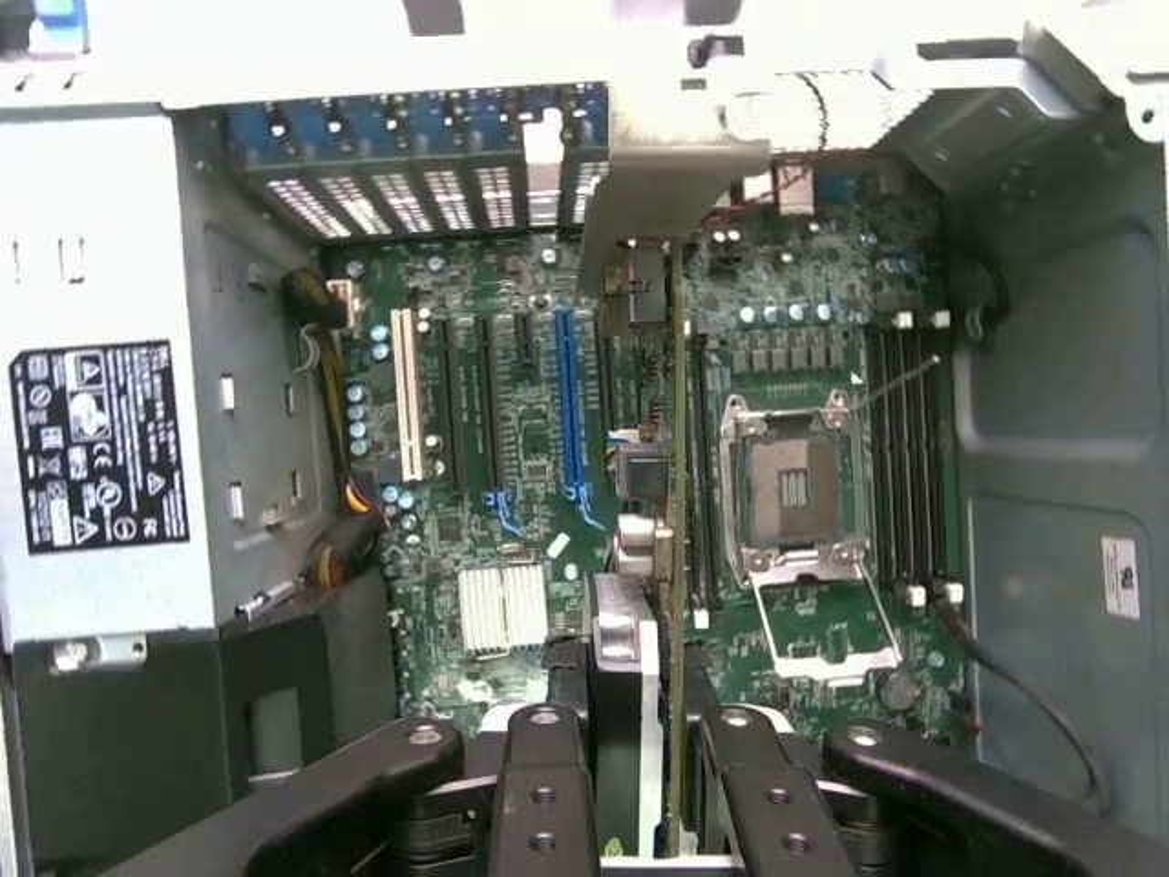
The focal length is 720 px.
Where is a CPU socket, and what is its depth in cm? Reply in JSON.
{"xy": [793, 521], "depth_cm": 38.0}
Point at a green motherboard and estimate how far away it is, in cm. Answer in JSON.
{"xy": [810, 309], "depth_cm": 38.0}
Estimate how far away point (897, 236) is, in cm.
38.2
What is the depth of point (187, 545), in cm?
22.7
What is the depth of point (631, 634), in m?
0.13
